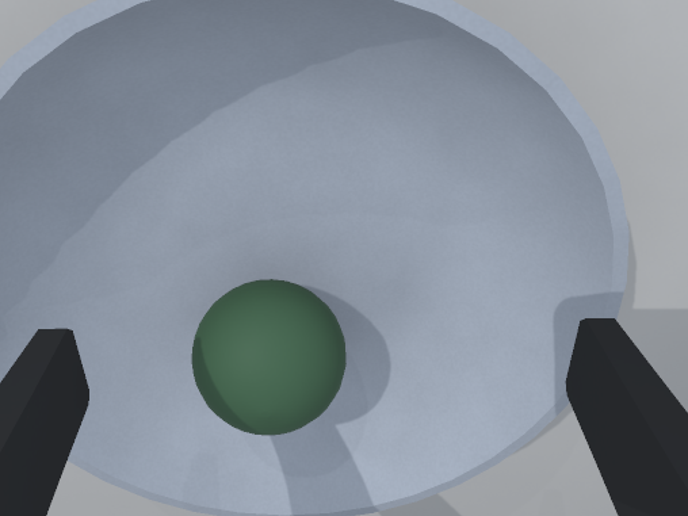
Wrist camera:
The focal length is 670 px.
Q1. Can you estimate how far the bowl located at x=305, y=183 is from pixel x=369, y=56 (centimetres)?
A1. 3.6

Q2. Camera distance of pixel x=61, y=213 (centimetres)?
A2. 14.7

Q3. Depth check: which is nearer the camera, pixel x=369, y=56 or the bowl located at x=305, y=183?
A3. pixel x=369, y=56

Q4. quick q: the ball located at x=268, y=356 under 8 centimeters from the cam? True or false?
A4. false

Q5. I'd like to know the distance between the ball located at x=268, y=356 and pixel x=619, y=211. Answer in centimetres.
A5. 7.6

Q6. At what distance from the camera does pixel x=438, y=16 appear (centimetres)?
A6. 10.9

Q7. Guess how far pixel x=351, y=23 is from the lens. Answer in centimetres.
A7. 12.0

Q8. Q: distance between pixel x=438, y=16 and pixel x=61, y=213 (centimetres)?
A8. 9.2

